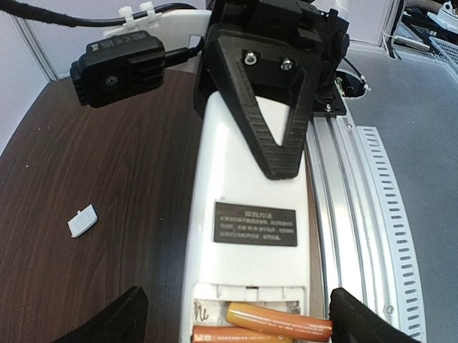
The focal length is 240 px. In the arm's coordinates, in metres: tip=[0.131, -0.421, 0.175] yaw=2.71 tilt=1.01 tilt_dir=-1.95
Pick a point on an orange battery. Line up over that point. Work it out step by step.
Orange battery: pixel (252, 317)
Spot straight below the gripper: (237, 303)
Gap right in the image ≈ 0.006 m
Gap up in the image ≈ -0.007 m
Image right, in the arm's axes = (cos(yaw), sin(yaw)) = (cos(2.71), sin(2.71)) = (-0.908, 0.418)
Image up, in the arm's axes = (-sin(yaw), cos(yaw)) = (-0.418, -0.908)
Move = gap right * image right + gap up * image up = 0.006 * (-0.908, 0.418) + (-0.007) * (-0.418, -0.908) = (-0.003, 0.009) m
Target = tip + move = (0.131, -0.421) + (-0.003, 0.009) = (0.128, -0.412) m
Length of the move = sqrt((-0.003)^2 + 0.009^2) = 0.009 m
Lined up before moving (within 0.02 m)? 0.009 < 0.02, so yes
